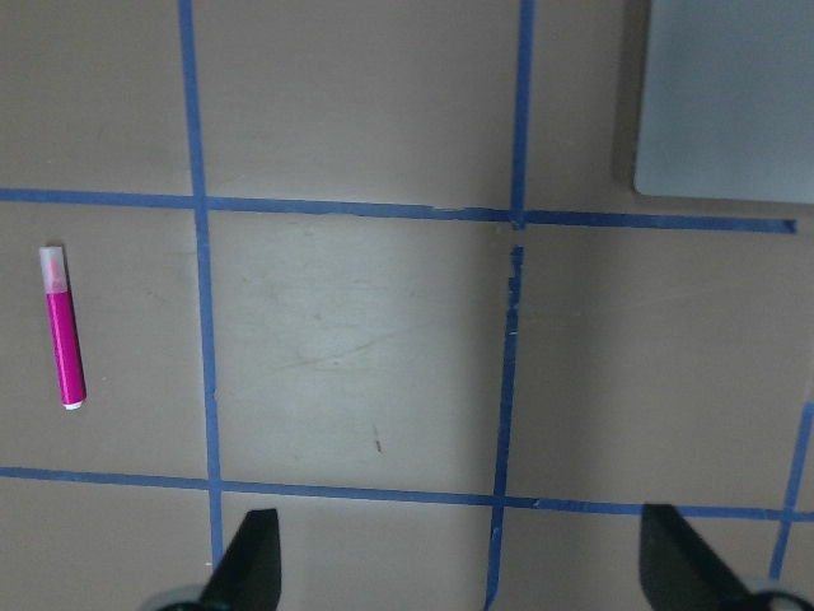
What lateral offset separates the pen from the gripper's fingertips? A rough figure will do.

left 280 millimeters

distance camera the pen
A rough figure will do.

448 millimeters

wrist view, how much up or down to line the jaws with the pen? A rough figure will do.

up 9 millimeters

